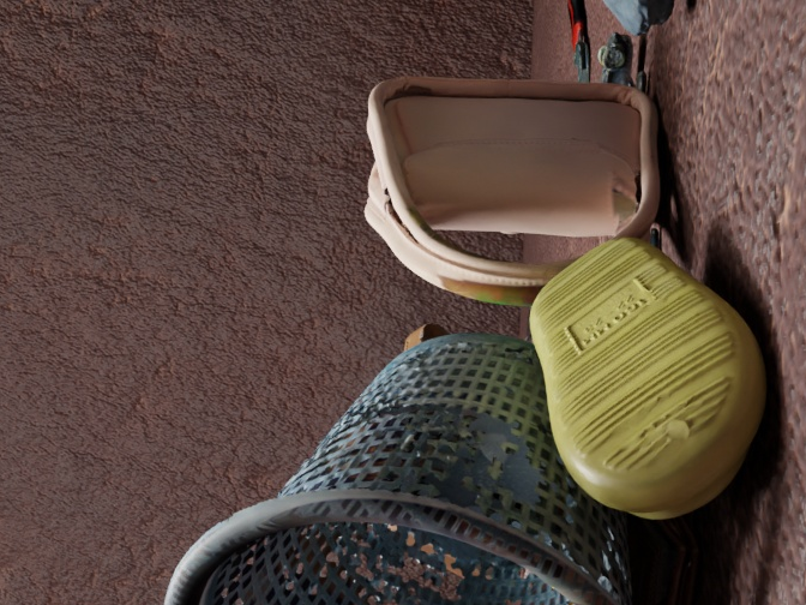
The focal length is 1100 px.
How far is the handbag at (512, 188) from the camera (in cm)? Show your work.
Opposite edges: (367, 186), (661, 186)
Real span ≈ 18.0 cm
Apparent span = 661 - 367 = 294 px
Depth = focal length * real span / apparent span = 1100 * 18.0 / 294 = 67.3 cm
